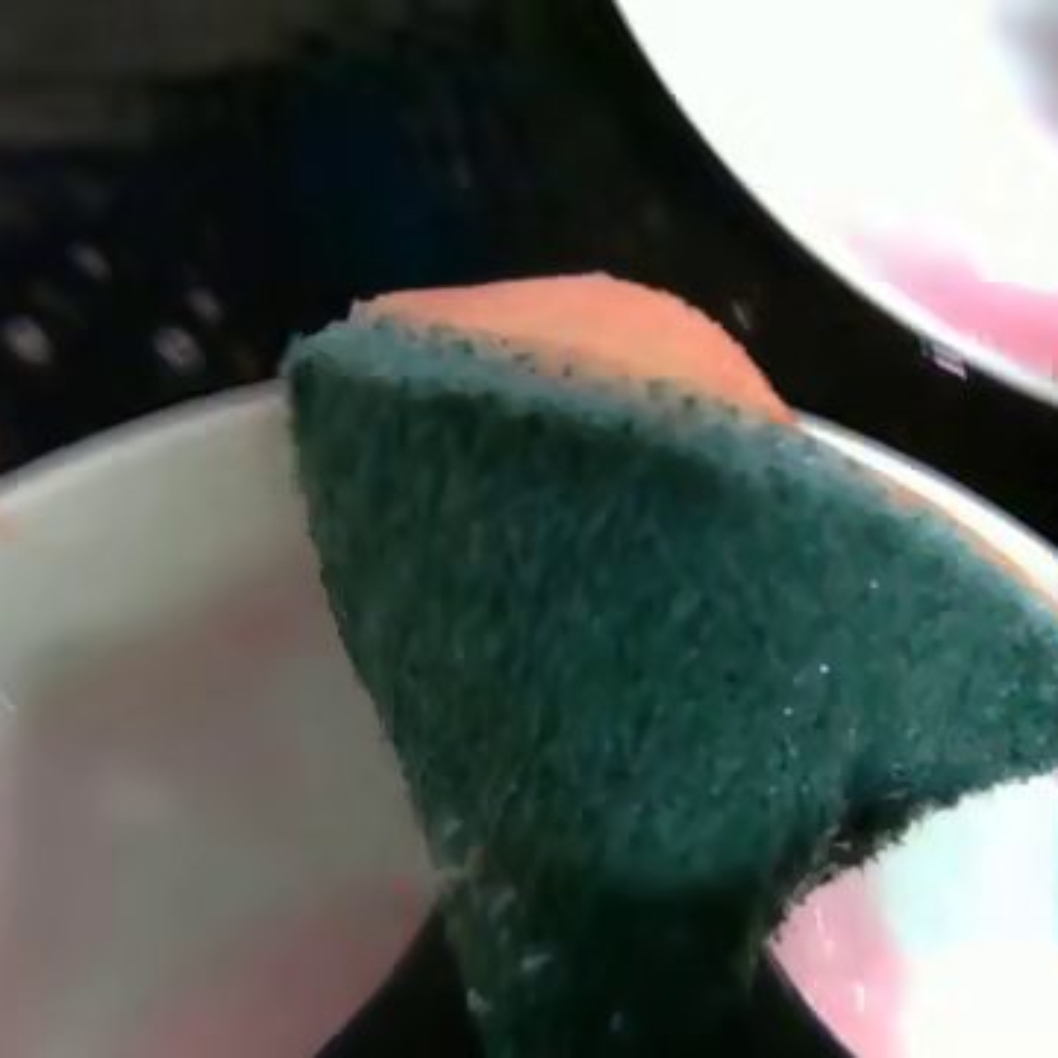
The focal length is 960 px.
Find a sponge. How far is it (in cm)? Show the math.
Location: (703, 662)
Edge pixels: (399, 298), (813, 883)
Span in pixels = sqrt((813 - 399)**2 + (883 - 298)**2) = 717 px
True span ~ 5.4 cm
Depth = focal length * true span / span in pixels = 960 * 5.4 / 717 = 7.2 cm
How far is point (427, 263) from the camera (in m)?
0.120
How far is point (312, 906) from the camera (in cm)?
10.0
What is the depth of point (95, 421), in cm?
11.1
